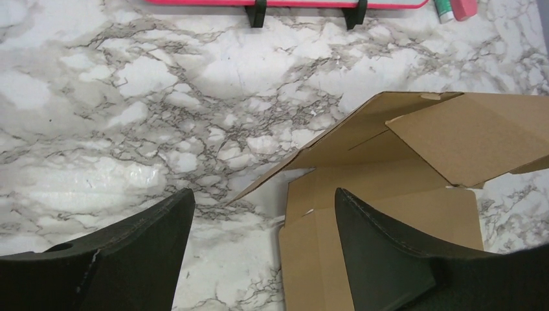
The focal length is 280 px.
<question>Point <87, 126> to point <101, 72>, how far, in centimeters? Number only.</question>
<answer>5.5</answer>
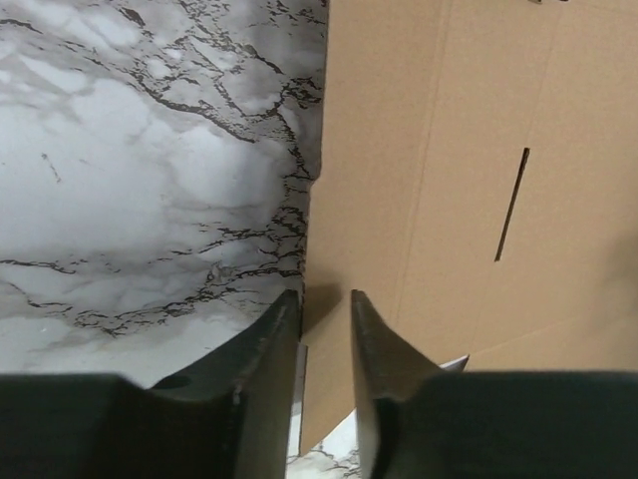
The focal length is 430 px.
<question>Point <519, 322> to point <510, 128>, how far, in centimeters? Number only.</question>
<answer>12.7</answer>
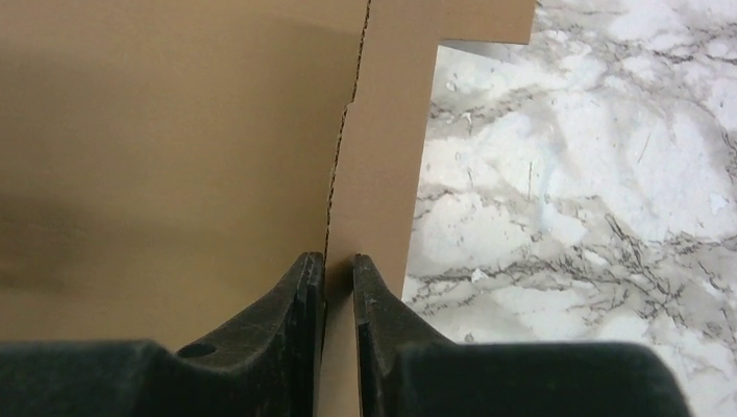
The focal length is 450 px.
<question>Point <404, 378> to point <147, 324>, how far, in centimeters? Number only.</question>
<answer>22.3</answer>
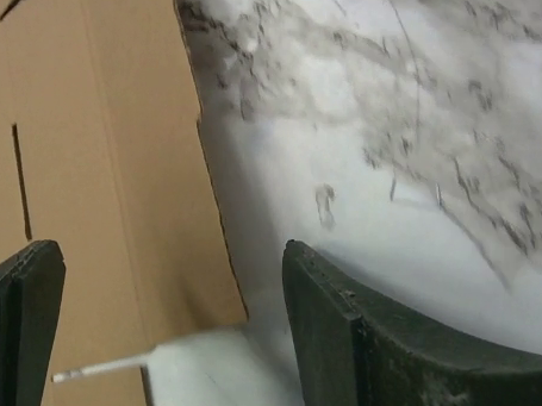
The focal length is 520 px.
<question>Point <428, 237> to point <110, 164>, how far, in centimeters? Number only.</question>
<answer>12.3</answer>
